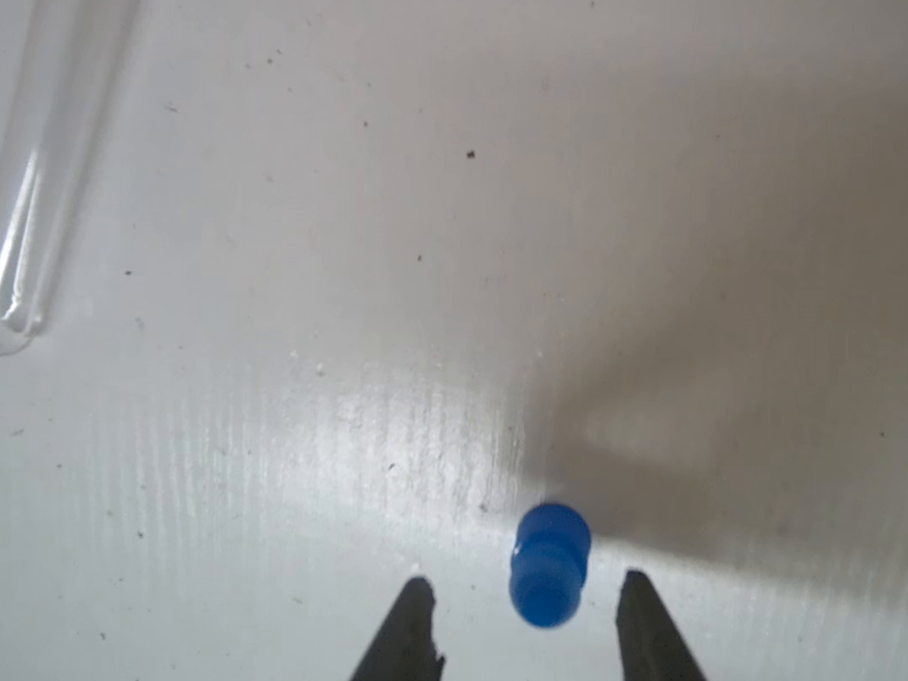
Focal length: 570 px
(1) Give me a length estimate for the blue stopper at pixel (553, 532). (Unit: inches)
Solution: Judging from the image, the blue stopper at pixel (553, 532) is about 0.9 in long.
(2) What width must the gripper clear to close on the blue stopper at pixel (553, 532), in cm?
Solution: The span of the blue stopper at pixel (553, 532) from edge to edge is 1.5 cm.
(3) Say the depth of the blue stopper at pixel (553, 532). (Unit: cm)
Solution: The distance from the camera to the blue stopper at pixel (553, 532) is 11.8 cm.
